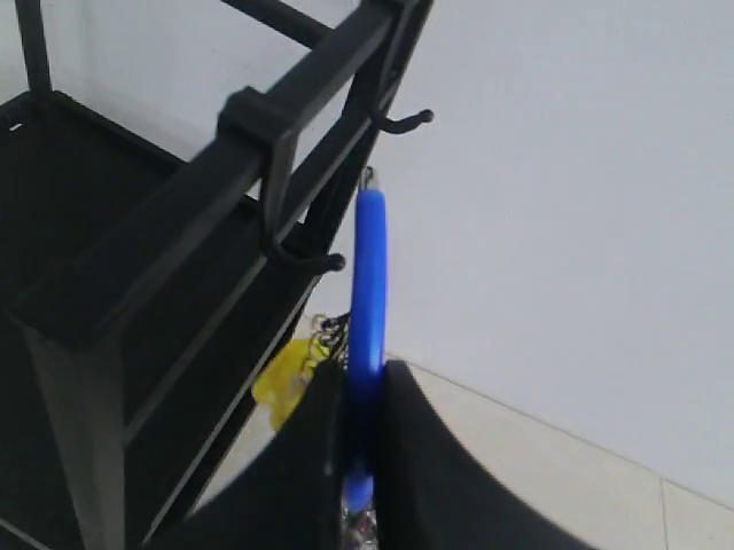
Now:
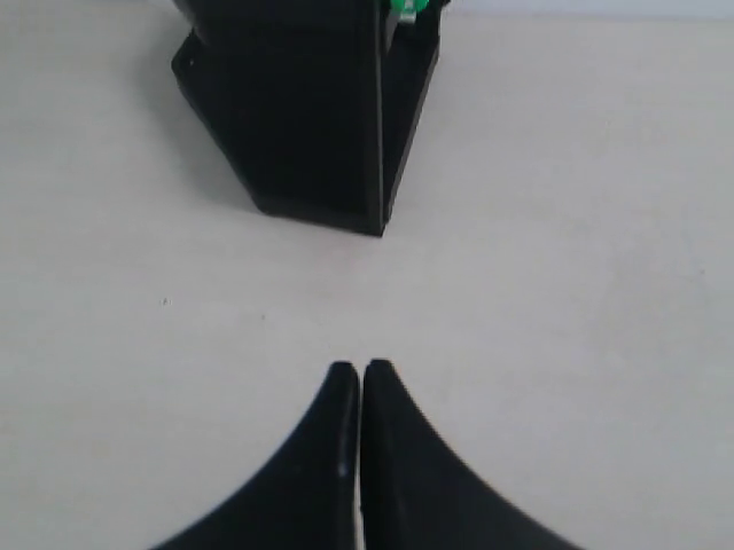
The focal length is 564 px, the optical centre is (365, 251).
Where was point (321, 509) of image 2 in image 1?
on the gripper
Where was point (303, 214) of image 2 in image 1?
out of view
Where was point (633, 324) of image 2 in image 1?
out of view
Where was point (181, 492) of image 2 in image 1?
out of view
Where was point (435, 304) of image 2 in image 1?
out of view
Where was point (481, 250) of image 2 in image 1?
out of view
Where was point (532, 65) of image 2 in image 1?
hidden
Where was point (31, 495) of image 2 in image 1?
out of view
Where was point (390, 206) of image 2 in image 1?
out of view
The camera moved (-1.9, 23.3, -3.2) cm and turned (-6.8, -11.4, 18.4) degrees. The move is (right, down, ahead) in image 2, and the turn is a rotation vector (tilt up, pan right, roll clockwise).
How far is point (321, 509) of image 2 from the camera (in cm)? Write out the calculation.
Match in image 1: it moves with the camera, so can't triangulate
Depth by eye ≈ 6.6 cm
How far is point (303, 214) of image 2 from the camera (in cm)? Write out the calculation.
Match in image 1: out of view, so can't triangulate
Depth by eye ≈ 45.5 cm
